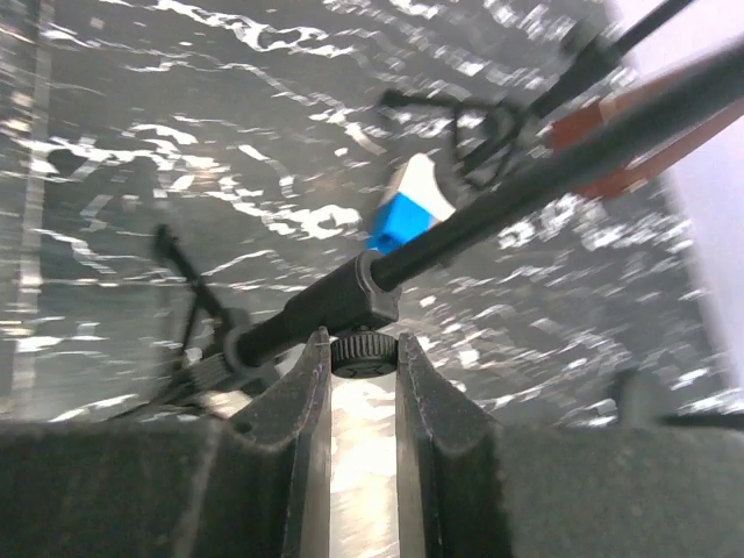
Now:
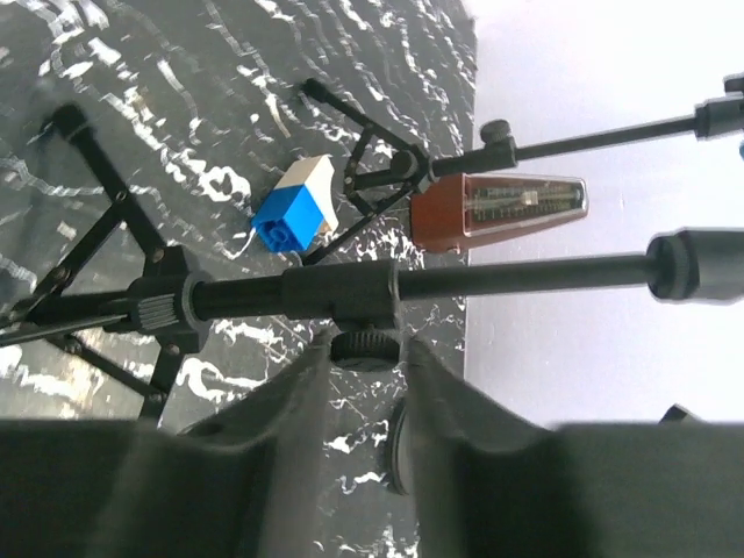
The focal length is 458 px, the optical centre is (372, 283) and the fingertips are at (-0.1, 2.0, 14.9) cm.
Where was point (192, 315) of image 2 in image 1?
[242, 365]
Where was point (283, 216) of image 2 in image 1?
[383, 230]
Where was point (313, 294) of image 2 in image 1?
[307, 315]
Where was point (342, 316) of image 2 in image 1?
[333, 326]
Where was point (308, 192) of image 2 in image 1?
[406, 197]
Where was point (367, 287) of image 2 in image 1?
[343, 291]
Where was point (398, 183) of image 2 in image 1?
[505, 146]
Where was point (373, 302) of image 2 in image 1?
[352, 304]
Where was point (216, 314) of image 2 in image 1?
[265, 357]
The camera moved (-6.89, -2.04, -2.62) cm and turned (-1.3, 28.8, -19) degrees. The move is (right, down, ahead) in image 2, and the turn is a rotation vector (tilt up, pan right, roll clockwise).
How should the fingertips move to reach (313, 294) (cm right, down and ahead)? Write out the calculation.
Same point in image 1: (307, 315)
Lens distortion: small
Without the rotation = (307, 315) rotated by (1.3, -28.8, 19) degrees = (26, 238)
Disparity in x = 26 - 313 = -287 px
Pixels from centre = 26 - 372 = -346 px
Depth = (focal length * move right - pixels from centre * move ahead) / disparity = (458 * (-6.89) - (-346) * (-2.62)) / (-287) = (-3155.62 - 906.52) / (-287) = -4062.14 / (-287) = 14.2 cm
Right of the camera = (x - centre x) * depth / focal length = (313 - 372) * 14.2 / 458 = -1.8 cm
Down from the camera = (y - centre y) * depth / focal length = (294 - 283) * 14.2 / 458 = 0.3 cm
Offset = (right, down, depth) - fingertips = (-1.8, 0.3, 14.2) - (-0.1, 2.0, 14.9) = (-1.7, -1.7, -0.7) cm
Is that point where the fingertips would close? maybe
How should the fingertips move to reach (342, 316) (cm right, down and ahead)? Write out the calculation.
Same point in image 1: (333, 326)
Lens distortion: small
Without the rotation = (333, 326) rotated by (1.3, -28.8, 19) degrees = (58, 261)
Disparity in x = 58 - 342 = -284 px
Pixels from centre = 58 - 372 = -314 px
Depth = (focal length * move right - pixels from centre * move ahead) / disparity = (458 * (-6.89) - (-314) * (-2.62)) / (-284) = (-3155.62 - 822.68) / (-284) = -3978.3 / (-284) = 14.0 cm
Right of the camera = (x - centre x) * depth / focal length = (342 - 372) * 14.0 / 458 = -0.9 cm
Down from the camera = (y - centre y) * depth / focal length = (316 - 283) * 14.0 / 458 = 1.0 cm
Offset = (right, down, depth) - fingertips = (-0.9, 1.0, 14.0) - (-0.1, 2.0, 14.9) = (-0.8, -1.0, -0.9) cm
Is that point where the fingertips would close? maybe
